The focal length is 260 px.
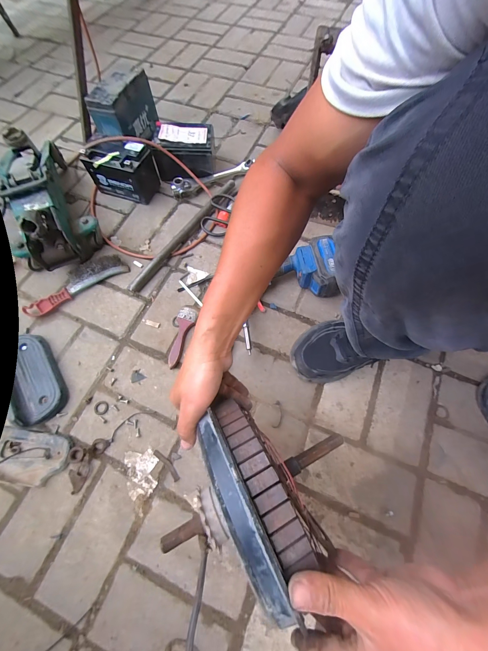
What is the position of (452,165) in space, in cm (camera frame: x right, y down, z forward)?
(8.2, -6.4, 10.3)

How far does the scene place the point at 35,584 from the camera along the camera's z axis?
385 millimetres

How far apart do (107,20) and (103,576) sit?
1.763m

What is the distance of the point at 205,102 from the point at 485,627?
117.3 cm

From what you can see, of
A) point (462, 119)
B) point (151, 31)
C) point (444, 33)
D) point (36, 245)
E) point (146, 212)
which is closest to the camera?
point (462, 119)

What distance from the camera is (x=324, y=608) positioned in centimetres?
18.2

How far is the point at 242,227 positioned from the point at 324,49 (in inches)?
18.80

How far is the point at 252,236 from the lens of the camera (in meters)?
0.276

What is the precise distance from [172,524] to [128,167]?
71.4 centimetres

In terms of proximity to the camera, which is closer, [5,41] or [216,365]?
[216,365]

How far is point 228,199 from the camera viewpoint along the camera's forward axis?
654 mm

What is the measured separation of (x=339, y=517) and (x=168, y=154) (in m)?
0.837

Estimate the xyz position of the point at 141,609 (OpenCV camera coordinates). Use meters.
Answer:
(-0.148, 0.410, 0.373)

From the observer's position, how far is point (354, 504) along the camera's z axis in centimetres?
42.0

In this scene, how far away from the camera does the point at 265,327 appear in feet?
1.788

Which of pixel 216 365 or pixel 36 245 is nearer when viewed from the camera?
pixel 216 365

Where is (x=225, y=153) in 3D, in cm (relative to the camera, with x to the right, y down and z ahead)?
(-5.5, -50.4, 75.6)

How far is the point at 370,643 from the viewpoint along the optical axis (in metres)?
0.169

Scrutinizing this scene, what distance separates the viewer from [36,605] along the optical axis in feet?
1.234

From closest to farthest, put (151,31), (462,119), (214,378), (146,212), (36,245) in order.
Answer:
(462,119)
(214,378)
(36,245)
(146,212)
(151,31)

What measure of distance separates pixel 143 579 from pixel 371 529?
0.355m

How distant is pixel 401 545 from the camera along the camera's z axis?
39.6 centimetres
